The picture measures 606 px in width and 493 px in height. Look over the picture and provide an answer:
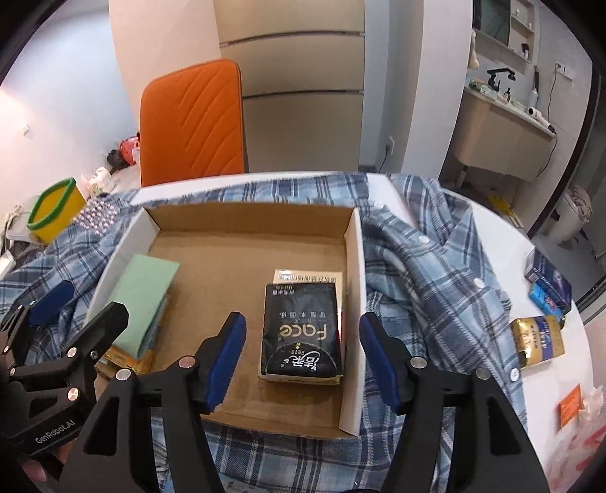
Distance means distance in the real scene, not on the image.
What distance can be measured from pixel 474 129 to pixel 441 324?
120.0cm

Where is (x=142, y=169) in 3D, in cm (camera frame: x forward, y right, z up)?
(54.0, -48.0, 25.8)

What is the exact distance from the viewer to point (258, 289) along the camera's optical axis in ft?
0.678

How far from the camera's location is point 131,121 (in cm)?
200.5

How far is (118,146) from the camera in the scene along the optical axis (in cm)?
205.6

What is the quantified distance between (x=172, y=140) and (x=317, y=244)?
0.514 metres

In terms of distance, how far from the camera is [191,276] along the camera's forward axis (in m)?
0.216

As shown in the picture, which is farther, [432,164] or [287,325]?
[432,164]

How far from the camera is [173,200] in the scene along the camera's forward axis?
30.0 cm

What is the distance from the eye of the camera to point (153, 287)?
0.175 m

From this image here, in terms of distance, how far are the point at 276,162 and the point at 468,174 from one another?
150.6 centimetres

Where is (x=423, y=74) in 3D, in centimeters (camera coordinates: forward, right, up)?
(64.4, 49.9, 74.8)

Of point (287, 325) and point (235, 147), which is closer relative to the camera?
point (287, 325)

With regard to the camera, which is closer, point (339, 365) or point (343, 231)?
point (339, 365)

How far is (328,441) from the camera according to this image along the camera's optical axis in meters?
0.116

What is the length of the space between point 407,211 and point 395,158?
1.024 m

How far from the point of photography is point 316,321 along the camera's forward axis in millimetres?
139

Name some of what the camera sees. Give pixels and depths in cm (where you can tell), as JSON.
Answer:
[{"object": "black tissue pack", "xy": [299, 334], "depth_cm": 13.4}, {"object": "green cloth", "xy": [148, 292], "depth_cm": 17.2}, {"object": "white table", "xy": [492, 228], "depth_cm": 24.7}, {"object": "gold-and-blue pack", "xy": [538, 338]}, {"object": "pale packet", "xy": [307, 277]}, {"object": "blue plaid shirt", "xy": [436, 273], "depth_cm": 17.5}]
